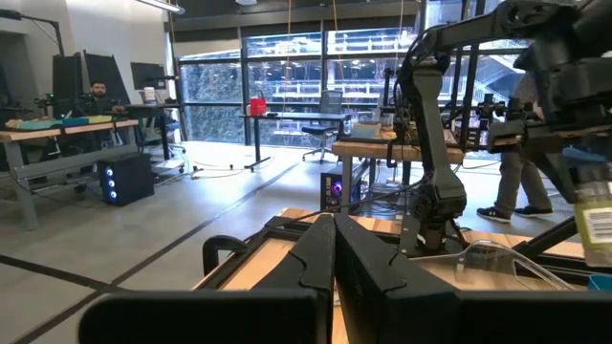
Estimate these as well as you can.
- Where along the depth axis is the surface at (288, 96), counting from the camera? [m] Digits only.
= 4.92
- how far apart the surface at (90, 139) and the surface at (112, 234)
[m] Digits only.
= 1.27
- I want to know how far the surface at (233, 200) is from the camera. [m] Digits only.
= 3.41
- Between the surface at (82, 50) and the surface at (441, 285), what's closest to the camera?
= surface at (441, 285)
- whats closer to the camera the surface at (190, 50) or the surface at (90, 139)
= surface at (90, 139)
